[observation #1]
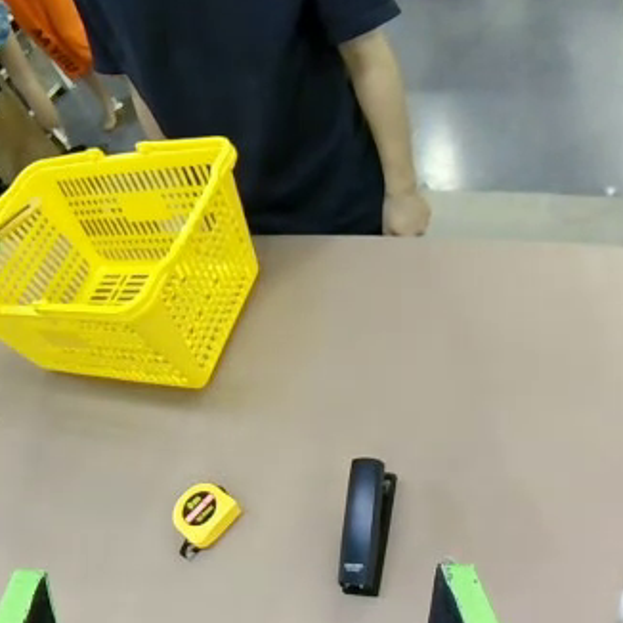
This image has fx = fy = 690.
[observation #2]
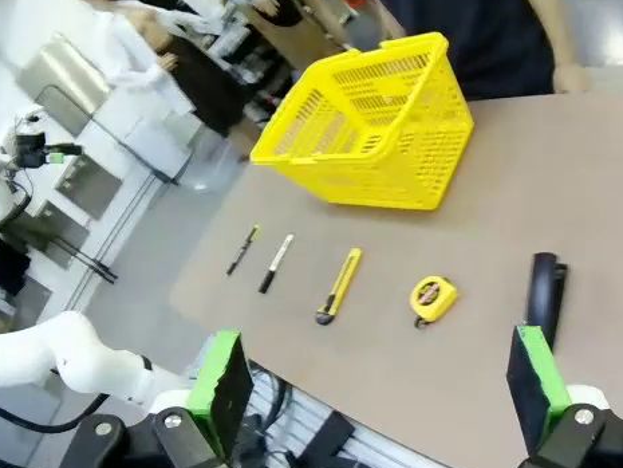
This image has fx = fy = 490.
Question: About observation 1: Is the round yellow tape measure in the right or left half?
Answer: left

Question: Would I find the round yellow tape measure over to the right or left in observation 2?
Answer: right

